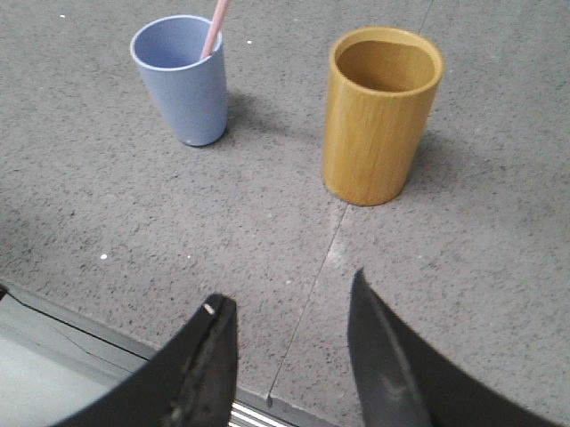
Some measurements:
**Is the blue cup located at <184, 84> too wide relative to a 4 cm gripper opening? Yes or no?**
yes

**With the gripper camera fixed, should the blue cup located at <184, 84> be shifted right or left to centre it horizontally?**
right

**The bamboo holder located at <385, 70> needs to end up where the blue cup located at <184, 84> is; how far left/right, up/down and forward/back should it go by the camera's axes?**
16.7 cm to the left, 0.9 cm down, 1.0 cm forward

**Does the bamboo holder located at <385, 70> have a width larger than 13 cm? Yes or no?**
no

